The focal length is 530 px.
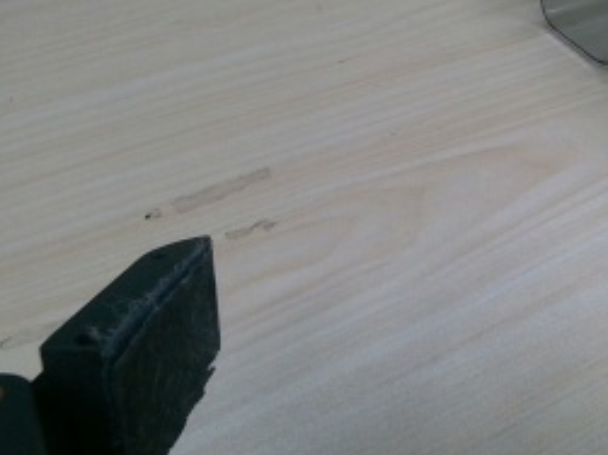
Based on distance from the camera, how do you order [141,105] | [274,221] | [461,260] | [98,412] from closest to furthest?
1. [98,412]
2. [461,260]
3. [274,221]
4. [141,105]

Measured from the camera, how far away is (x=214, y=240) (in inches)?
7.83

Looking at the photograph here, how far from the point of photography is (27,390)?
66 millimetres

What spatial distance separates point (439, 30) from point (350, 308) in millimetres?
166

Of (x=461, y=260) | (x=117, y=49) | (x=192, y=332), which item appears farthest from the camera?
(x=117, y=49)

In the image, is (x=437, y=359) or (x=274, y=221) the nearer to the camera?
(x=437, y=359)

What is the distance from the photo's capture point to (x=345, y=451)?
0.146 m

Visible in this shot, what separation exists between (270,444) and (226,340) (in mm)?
37

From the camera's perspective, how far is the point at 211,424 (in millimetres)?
157

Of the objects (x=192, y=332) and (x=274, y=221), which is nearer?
(x=192, y=332)

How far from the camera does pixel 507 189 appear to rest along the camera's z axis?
19.5cm

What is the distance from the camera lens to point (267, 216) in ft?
0.663

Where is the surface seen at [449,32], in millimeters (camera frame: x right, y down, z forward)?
(74, -100, 261)

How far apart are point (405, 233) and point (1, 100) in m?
0.203

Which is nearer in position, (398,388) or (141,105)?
(398,388)

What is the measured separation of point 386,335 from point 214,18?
0.208 meters

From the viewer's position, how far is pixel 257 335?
0.172 metres

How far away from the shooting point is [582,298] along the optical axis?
163 millimetres

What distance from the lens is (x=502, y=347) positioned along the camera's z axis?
0.157m

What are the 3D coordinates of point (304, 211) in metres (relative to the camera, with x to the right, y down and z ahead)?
(0.001, -0.006, 0.202)

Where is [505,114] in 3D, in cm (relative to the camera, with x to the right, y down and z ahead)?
(8.8, -4.9, 22.1)

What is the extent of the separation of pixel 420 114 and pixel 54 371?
19.0 cm

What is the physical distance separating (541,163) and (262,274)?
0.387 feet
